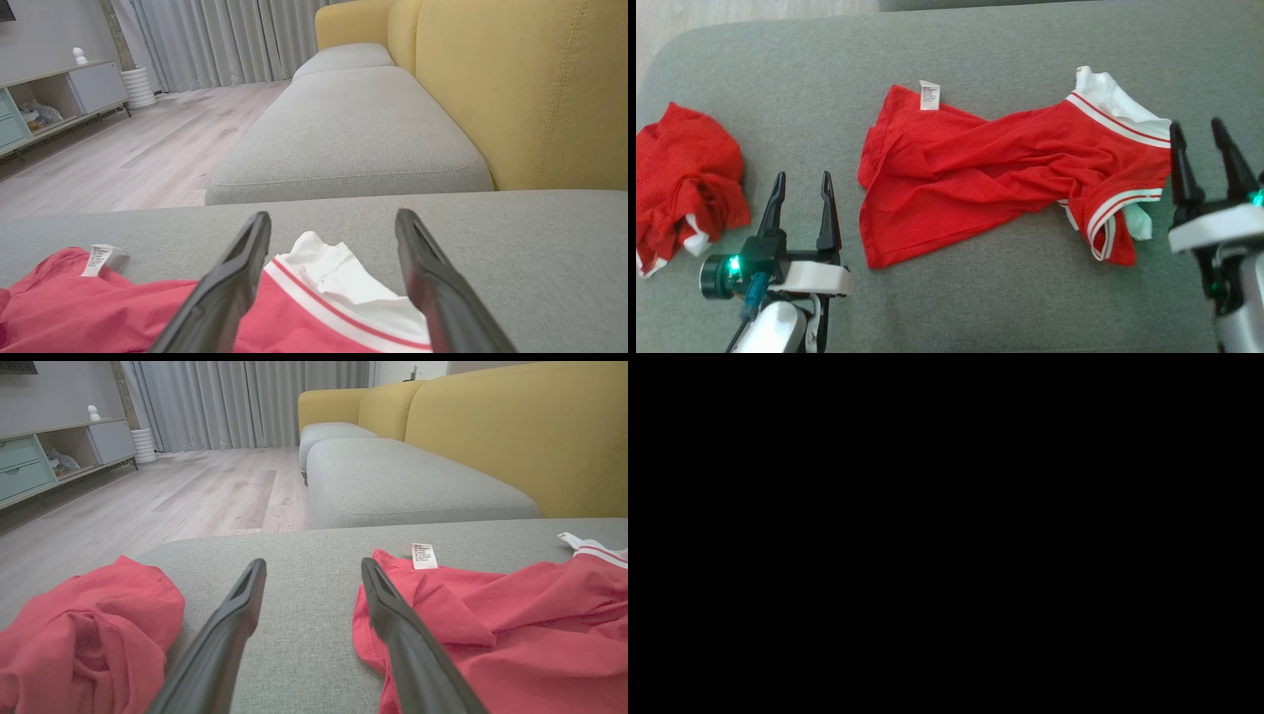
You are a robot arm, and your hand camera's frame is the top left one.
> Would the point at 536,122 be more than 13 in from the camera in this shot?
yes
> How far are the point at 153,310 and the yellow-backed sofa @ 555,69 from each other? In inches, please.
21.6 in
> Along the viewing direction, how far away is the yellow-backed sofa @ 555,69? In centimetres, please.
41.8 cm
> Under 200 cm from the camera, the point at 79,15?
no
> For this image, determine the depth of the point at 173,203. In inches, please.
50.6 in
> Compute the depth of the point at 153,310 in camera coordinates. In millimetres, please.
211 mm
